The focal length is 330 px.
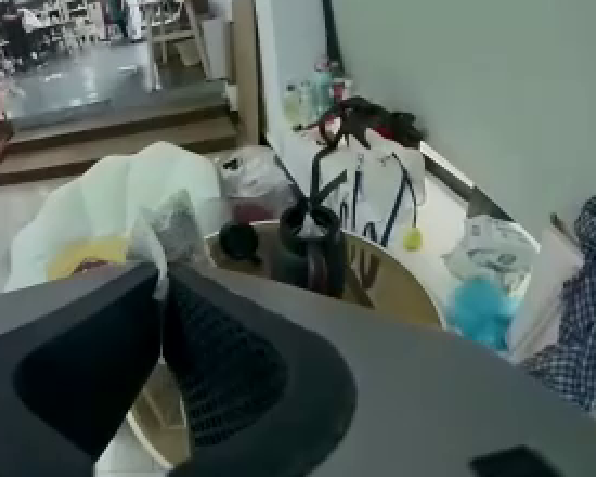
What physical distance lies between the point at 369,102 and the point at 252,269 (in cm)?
74.5

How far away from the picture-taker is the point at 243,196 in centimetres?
132.8

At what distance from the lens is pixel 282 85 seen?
1.40m

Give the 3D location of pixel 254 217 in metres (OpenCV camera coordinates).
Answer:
(-0.176, -0.082, 1.419)

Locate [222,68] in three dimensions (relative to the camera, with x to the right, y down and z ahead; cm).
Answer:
(-53.1, -130.2, 230.6)

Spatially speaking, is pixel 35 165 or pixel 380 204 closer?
pixel 380 204

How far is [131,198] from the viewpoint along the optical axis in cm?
116.4

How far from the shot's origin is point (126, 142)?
77.86 inches

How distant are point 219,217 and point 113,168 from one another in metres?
0.56

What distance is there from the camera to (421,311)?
28.98 inches

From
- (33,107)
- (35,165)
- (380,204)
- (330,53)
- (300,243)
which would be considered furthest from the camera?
(33,107)

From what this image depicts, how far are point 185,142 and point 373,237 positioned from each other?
147.2 centimetres

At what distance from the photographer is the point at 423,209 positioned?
100.7 centimetres

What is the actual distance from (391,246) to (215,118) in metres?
1.75

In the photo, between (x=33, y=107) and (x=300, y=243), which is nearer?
(x=300, y=243)

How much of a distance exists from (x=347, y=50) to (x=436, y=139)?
58.5 cm

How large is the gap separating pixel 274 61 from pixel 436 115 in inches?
31.16

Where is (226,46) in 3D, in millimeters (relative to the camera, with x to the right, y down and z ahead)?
(-468, -1427, 2186)

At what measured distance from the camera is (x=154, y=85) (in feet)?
8.10

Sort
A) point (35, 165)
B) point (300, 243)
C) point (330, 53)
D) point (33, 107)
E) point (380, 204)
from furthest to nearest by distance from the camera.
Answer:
point (33, 107)
point (35, 165)
point (330, 53)
point (380, 204)
point (300, 243)

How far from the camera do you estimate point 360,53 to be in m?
1.18

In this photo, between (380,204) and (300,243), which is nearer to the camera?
(300,243)

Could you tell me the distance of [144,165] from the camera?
44.90 inches
